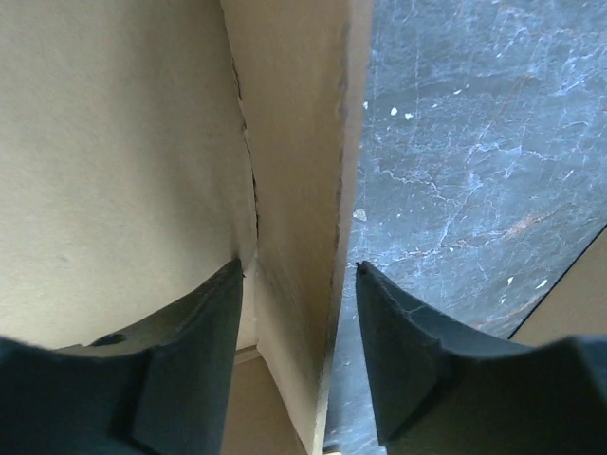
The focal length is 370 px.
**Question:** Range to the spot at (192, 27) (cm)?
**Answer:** 9.6

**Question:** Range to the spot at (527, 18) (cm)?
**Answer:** 13.5

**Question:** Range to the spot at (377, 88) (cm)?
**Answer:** 12.9

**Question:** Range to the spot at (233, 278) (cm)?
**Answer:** 12.6

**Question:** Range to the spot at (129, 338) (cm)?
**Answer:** 7.4

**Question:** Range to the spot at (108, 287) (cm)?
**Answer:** 13.5

